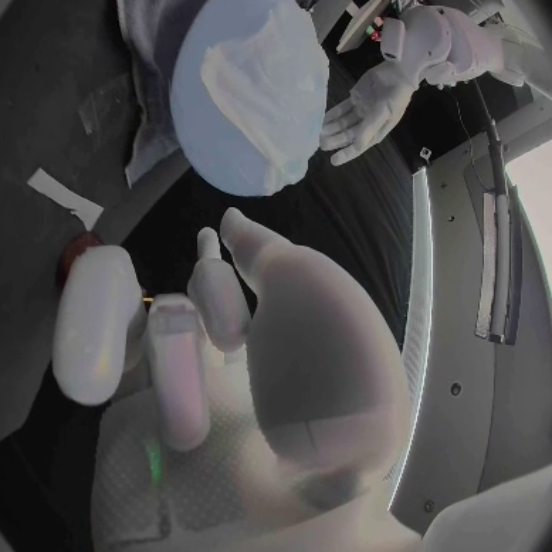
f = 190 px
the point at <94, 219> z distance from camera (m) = 0.2
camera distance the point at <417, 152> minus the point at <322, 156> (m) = 0.9
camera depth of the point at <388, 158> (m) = 1.7
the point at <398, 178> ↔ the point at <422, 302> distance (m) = 1.1
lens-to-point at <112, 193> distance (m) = 0.2
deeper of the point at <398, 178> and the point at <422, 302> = point at <398, 178>
